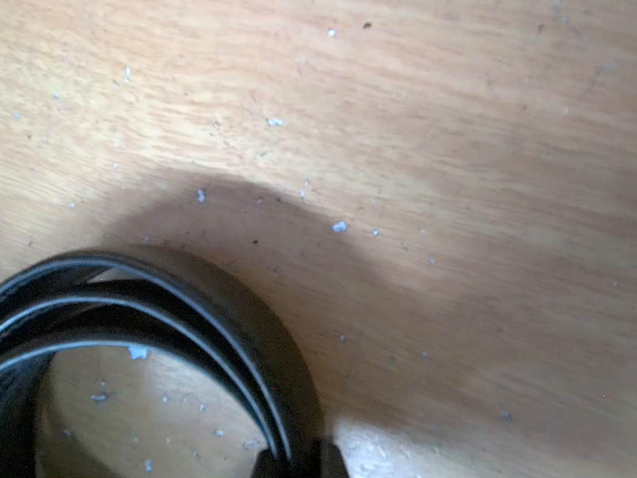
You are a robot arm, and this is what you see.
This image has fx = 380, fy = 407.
From the viewpoint of this photo, point 573,343 is 11 cm away.
Point 624,395 is at a depth of 11 cm.
In the real scene, point 291,242 and point 133,225 are separated by 6 cm, point to point.
The distance between the lens and point 359,428 is 12 cm.
The distance between the lens and point 133,225 is 12 cm.
Point 359,428 lies at a distance from point 300,107 of about 9 cm.
The estimated depth of point 300,107 from the camera is 12 cm.
Along the camera's viewing axis, point 59,182 is 13 cm out.
